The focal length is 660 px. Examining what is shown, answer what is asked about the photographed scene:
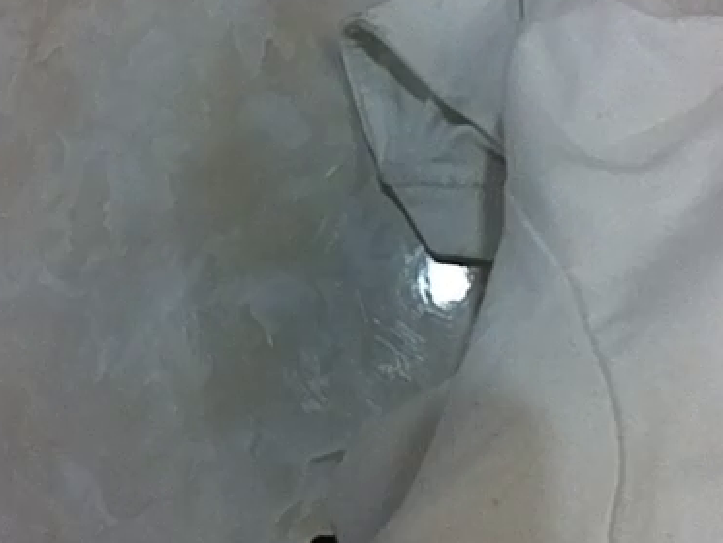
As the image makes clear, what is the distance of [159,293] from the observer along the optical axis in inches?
8.02

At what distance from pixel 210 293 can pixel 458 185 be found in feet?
0.274

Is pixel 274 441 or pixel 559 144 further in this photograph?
pixel 274 441

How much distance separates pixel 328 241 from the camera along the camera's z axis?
201 millimetres

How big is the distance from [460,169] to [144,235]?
10.3 centimetres

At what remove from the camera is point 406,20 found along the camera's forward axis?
0.202 meters

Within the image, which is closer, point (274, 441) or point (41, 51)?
point (274, 441)

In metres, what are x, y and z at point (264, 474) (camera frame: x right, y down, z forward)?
(-0.029, 0.061, 0.191)

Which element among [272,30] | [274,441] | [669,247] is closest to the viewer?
[669,247]

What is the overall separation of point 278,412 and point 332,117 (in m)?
0.094

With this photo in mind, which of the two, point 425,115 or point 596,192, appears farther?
point 425,115

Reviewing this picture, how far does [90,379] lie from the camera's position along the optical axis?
0.201 meters

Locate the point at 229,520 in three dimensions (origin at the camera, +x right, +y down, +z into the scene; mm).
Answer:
(-40, 76, 189)

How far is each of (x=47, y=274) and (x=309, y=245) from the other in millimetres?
92

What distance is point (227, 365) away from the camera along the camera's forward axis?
198 millimetres

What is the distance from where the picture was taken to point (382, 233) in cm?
20.0

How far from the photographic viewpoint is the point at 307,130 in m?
0.208

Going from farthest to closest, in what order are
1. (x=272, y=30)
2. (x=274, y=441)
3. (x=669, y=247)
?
1. (x=272, y=30)
2. (x=274, y=441)
3. (x=669, y=247)

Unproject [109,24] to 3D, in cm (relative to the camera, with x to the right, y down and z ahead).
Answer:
(-9.5, -9.2, 22.4)

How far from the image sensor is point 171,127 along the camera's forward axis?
21.3cm

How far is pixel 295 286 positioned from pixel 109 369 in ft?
0.220

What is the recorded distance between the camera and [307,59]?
0.697 feet
